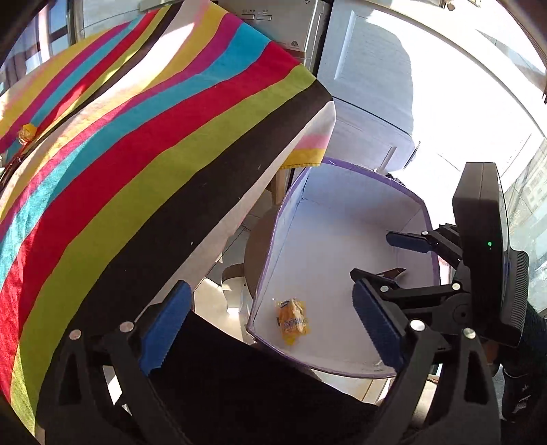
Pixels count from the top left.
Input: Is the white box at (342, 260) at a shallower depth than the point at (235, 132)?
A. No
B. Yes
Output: A
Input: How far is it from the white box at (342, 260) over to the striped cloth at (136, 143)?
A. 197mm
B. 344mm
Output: B
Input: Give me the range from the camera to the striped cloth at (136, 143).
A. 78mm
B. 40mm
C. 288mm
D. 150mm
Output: D
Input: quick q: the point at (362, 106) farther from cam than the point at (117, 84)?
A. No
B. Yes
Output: B
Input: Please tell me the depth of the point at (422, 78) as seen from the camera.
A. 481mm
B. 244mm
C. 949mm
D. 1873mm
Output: B
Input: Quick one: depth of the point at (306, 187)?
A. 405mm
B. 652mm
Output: A
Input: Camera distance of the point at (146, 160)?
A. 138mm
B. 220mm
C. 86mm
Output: A
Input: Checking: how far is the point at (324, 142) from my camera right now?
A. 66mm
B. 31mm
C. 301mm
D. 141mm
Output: C
